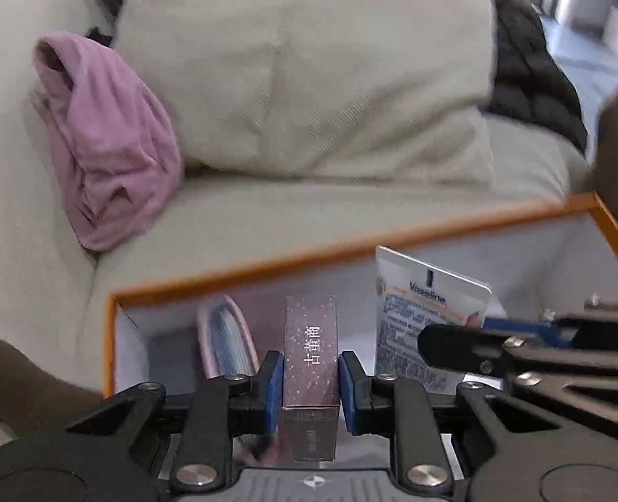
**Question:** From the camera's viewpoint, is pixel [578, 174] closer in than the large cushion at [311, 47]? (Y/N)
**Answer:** N

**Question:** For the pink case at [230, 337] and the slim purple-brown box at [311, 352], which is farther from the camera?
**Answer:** The pink case

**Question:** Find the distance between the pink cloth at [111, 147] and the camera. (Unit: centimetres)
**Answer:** 29.9 cm

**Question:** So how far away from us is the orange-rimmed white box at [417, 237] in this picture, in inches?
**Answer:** 7.7 in

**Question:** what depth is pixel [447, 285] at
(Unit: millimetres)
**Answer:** 145 mm

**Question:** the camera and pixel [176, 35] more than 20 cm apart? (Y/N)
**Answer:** Y

